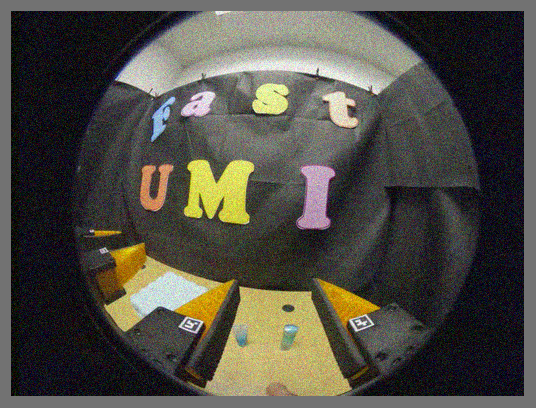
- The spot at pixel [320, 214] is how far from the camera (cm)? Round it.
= 76
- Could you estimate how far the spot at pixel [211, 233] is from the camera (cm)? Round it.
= 84
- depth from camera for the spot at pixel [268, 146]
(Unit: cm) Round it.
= 78
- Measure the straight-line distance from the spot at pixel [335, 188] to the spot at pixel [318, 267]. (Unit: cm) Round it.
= 44
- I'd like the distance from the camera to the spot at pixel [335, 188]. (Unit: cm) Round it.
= 76
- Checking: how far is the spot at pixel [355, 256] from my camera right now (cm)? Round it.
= 76
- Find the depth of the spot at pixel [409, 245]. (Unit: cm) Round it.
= 63
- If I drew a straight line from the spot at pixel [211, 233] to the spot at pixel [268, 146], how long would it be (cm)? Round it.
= 55
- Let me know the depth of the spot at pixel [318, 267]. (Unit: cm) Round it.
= 78
